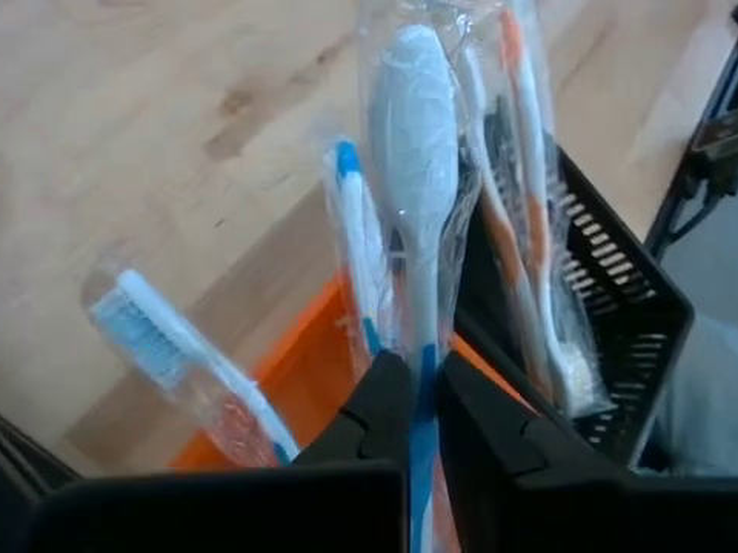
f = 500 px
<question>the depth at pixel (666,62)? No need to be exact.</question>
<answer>42 centimetres.</answer>
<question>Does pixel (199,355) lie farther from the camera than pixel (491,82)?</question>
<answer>No.</answer>
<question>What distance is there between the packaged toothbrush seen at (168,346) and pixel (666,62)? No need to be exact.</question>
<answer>46 centimetres.</answer>
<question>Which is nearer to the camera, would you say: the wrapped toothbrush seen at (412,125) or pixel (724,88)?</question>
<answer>The wrapped toothbrush seen at (412,125).</answer>
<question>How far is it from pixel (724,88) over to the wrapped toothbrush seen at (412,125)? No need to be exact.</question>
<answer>50 centimetres.</answer>
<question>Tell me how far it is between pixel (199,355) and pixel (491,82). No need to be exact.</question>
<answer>17 centimetres.</answer>
